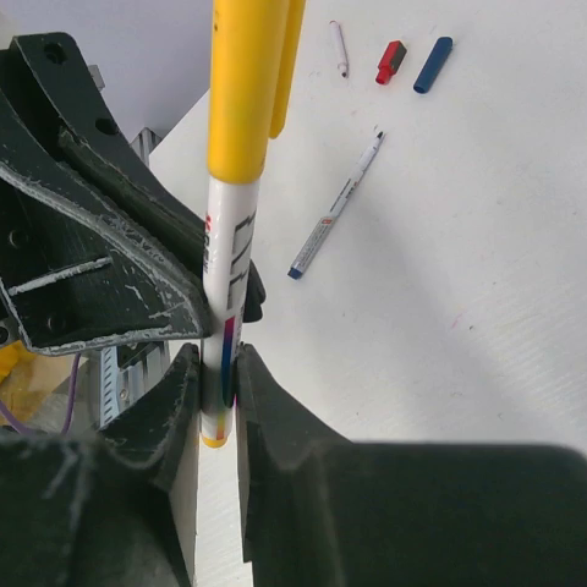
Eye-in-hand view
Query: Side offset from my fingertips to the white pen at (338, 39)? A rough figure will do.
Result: 0.11 m right.
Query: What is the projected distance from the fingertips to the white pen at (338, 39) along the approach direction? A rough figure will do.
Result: 0.41 m.
